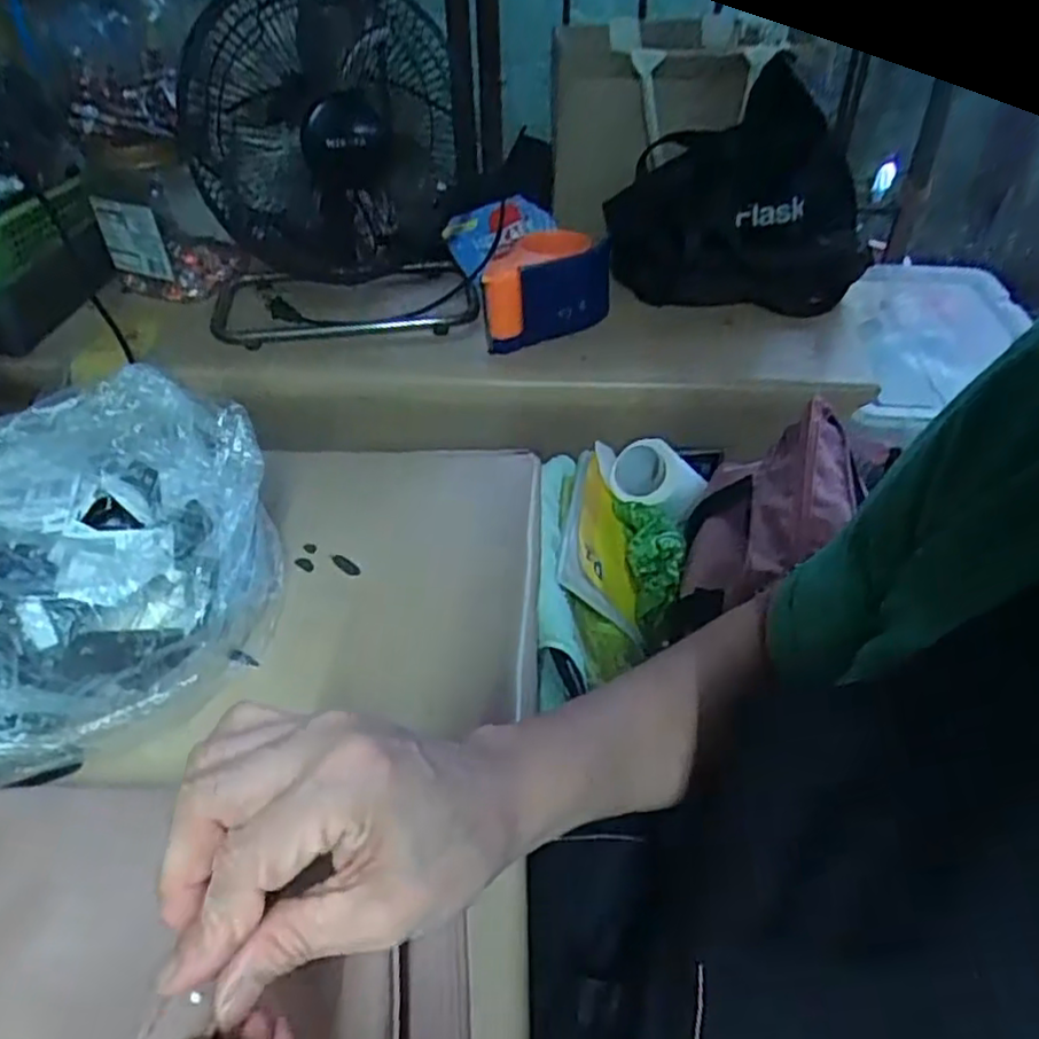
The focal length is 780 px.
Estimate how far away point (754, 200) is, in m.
0.776
